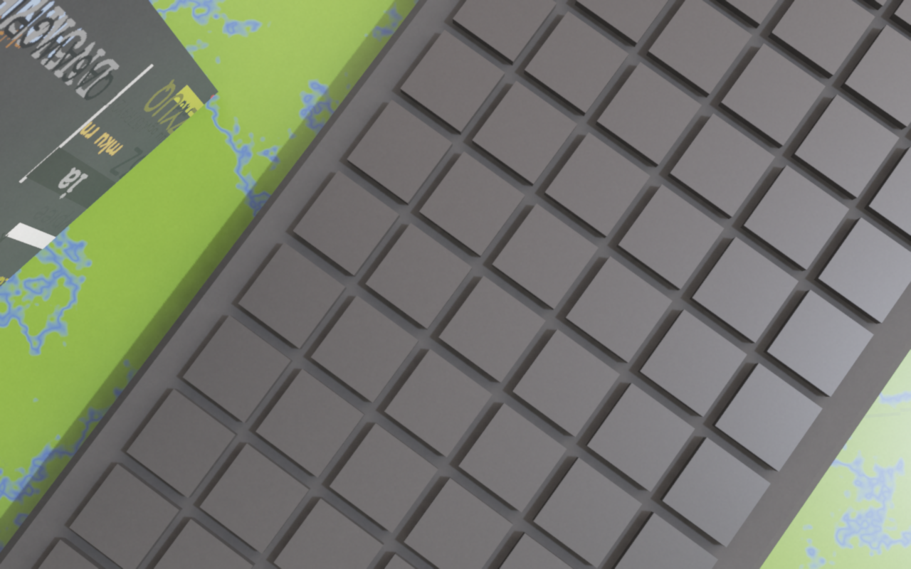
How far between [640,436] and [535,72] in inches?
3.15

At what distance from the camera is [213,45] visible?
0.836 feet

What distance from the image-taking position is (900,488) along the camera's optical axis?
245 millimetres

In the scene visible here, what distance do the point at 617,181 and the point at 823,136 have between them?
0.045 metres

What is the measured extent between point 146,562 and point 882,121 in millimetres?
182

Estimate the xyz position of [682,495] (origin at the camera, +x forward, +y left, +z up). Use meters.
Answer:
(0.228, -0.047, -0.043)

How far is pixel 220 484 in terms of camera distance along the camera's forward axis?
0.748ft

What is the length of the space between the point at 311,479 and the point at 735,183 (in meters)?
0.109

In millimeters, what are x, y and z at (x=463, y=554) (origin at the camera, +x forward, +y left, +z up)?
(227, -2, -55)

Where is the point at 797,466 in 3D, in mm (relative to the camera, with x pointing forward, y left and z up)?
(232, -71, -38)

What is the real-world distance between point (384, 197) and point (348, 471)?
5.8cm

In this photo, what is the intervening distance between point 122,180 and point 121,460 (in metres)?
0.064

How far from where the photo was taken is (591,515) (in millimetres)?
228

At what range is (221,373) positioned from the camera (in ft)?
0.756

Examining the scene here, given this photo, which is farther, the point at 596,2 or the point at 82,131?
the point at 596,2

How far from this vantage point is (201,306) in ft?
0.770

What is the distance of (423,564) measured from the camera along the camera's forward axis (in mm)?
229

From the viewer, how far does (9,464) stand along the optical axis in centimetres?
24.5

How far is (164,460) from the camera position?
0.228 meters
